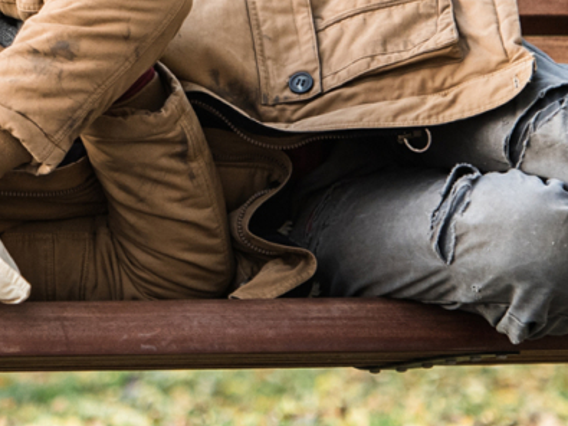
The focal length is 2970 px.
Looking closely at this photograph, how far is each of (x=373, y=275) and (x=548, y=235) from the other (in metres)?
0.47

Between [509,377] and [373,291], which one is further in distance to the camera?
[509,377]

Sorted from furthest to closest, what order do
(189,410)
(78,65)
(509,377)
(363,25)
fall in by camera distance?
(509,377) > (189,410) > (363,25) > (78,65)

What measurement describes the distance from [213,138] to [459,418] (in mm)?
5706

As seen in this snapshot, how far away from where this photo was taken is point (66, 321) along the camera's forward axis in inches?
170

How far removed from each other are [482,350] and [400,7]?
791 millimetres

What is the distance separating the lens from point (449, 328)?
4788mm

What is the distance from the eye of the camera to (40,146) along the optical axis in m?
4.51

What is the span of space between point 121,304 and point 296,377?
28.1 ft

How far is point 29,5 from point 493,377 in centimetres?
867

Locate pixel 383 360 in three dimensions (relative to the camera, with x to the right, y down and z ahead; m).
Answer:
(0.17, 0.26, 5.16)

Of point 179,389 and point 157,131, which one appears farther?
point 179,389

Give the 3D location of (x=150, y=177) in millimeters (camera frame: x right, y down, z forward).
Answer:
(-226, -60, 5023)

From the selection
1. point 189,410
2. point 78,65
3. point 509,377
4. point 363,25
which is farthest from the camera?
point 509,377

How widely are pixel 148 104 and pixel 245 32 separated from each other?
38 centimetres

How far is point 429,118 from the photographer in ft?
17.1

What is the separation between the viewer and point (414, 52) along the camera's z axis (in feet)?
17.2

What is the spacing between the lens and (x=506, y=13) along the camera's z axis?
17.8 feet

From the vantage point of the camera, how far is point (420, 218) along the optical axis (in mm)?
4917

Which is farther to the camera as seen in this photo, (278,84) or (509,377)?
(509,377)

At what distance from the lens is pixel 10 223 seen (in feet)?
17.6

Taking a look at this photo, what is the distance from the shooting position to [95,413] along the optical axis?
35.6ft

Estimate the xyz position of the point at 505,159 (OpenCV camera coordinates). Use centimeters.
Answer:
(39, -9, 521)
